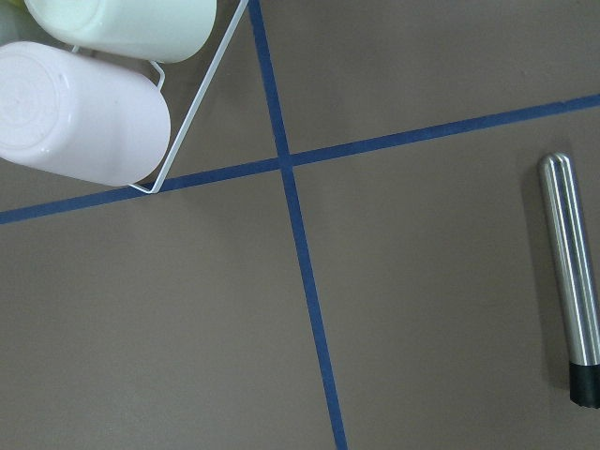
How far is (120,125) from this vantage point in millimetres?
235

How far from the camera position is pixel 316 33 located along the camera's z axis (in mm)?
357

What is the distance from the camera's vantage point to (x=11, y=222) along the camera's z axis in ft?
1.219

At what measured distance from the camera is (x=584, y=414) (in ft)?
1.253

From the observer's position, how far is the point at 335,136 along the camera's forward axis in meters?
0.364

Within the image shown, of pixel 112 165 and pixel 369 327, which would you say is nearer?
pixel 112 165

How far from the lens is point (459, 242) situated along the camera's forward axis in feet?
1.215

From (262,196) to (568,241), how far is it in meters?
0.258

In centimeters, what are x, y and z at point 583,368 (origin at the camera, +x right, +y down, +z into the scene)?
(24.0, 12.0, 36.8)

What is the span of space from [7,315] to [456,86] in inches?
16.89

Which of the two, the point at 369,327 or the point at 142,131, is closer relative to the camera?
the point at 142,131

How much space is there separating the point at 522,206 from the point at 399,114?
0.425 ft

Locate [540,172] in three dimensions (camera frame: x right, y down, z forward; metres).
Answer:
(0.200, -0.046, 0.364)

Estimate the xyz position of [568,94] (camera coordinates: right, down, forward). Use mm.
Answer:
(222, -110, 359)

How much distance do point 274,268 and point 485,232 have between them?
0.595 feet

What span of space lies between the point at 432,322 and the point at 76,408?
32.1cm

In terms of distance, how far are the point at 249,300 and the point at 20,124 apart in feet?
0.728

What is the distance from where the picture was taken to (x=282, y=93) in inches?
14.23

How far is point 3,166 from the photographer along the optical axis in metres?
0.368

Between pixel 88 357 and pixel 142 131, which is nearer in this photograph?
pixel 142 131

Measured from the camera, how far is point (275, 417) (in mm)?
383
